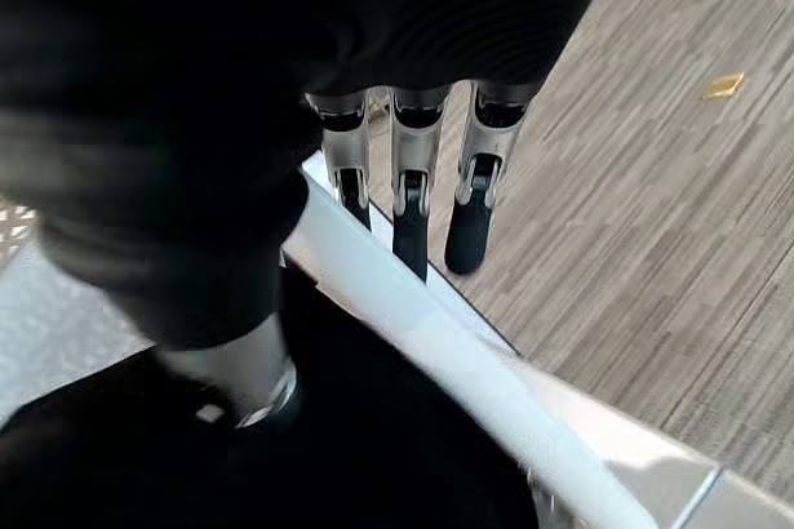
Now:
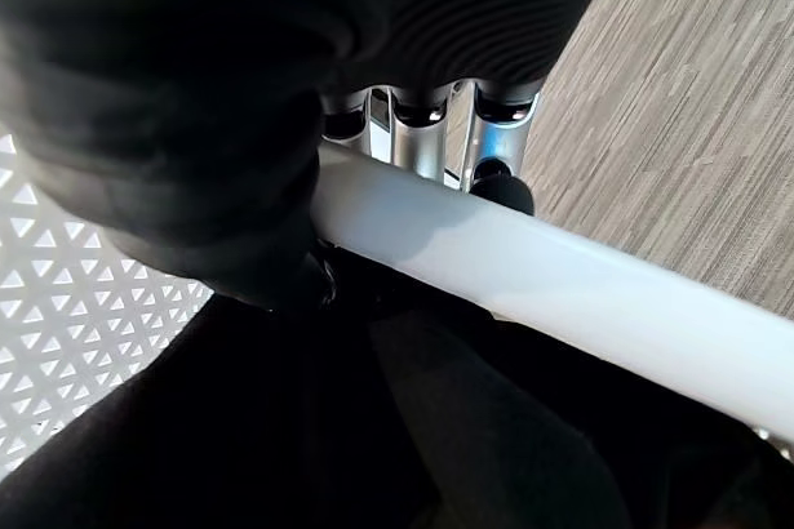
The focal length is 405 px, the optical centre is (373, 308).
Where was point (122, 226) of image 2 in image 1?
on the gripper
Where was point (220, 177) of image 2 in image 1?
on the gripper
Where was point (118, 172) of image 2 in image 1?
on the gripper
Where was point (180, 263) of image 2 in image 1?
on the gripper
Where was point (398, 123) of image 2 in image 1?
on the gripper
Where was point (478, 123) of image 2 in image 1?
on the gripper
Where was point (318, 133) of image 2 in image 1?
on the gripper
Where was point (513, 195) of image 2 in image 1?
on the gripper
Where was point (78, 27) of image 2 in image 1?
on the gripper
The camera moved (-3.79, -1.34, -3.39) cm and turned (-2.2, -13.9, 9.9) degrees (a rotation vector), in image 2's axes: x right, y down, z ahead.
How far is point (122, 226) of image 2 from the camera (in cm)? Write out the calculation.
Same point in image 1: it moves with the camera, so can't triangulate
Estimated depth ≈ 6.2 cm
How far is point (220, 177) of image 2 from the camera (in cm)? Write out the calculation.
Same point in image 1: it moves with the camera, so can't triangulate
Estimated depth ≈ 5.7 cm
